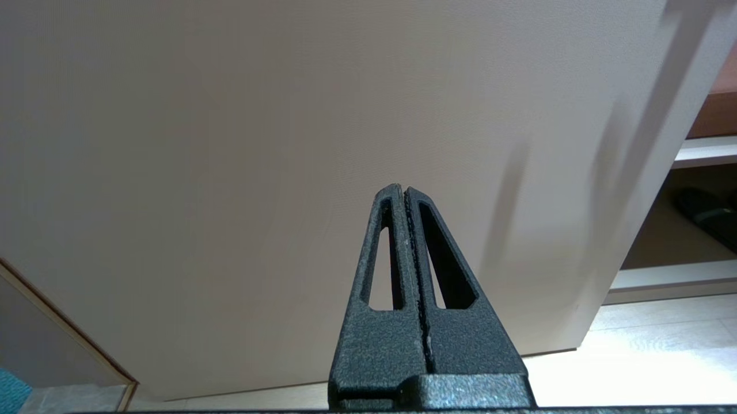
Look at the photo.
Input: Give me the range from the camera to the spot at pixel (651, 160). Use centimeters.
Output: 49.2 centimeters.
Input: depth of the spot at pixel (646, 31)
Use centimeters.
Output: 38.9 centimeters, roughly.
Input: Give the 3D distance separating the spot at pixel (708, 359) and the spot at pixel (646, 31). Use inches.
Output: Around 28.9 inches, point to point.
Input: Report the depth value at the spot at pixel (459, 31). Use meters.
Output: The spot at pixel (459, 31) sits about 0.379 meters away.
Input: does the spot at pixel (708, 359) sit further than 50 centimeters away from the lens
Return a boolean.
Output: True
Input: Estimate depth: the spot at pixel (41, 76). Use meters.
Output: I'd say 0.381 meters.
